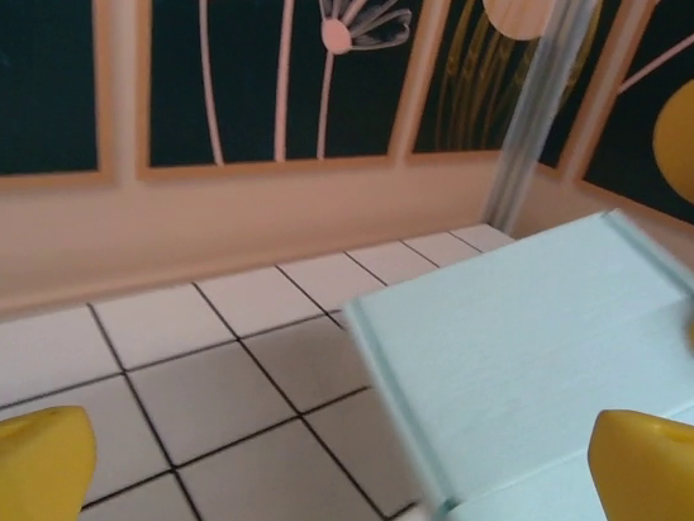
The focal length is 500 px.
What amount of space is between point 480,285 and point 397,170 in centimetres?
44.9

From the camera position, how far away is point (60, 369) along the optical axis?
0.375 meters

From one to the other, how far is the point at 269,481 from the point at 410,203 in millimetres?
473

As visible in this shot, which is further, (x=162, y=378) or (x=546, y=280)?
(x=162, y=378)

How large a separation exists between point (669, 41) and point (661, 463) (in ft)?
2.430

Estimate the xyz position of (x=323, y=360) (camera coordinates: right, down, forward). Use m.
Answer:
(-0.021, 0.089, 0.446)

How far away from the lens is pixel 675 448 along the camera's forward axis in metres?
0.076

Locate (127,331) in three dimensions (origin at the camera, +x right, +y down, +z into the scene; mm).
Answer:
(-190, 61, 428)

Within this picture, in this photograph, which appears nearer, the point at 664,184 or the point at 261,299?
the point at 261,299

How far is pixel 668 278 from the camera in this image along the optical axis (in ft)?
0.779

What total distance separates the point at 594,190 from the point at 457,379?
63.7 centimetres

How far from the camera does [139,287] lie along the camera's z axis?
19.28 inches

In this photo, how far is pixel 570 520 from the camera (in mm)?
177

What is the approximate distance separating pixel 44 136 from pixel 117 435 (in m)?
0.243

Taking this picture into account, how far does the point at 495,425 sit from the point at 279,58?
1.347 ft

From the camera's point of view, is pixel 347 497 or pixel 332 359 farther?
pixel 332 359

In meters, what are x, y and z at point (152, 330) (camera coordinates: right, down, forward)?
(-0.171, 0.061, 0.435)

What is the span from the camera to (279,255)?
0.600m

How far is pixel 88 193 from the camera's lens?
17.14 inches

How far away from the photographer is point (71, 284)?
0.460m

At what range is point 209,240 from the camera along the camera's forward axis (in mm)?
537

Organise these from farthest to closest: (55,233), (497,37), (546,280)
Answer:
(497,37) → (55,233) → (546,280)

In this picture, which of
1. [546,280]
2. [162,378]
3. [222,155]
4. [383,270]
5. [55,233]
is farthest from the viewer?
[383,270]
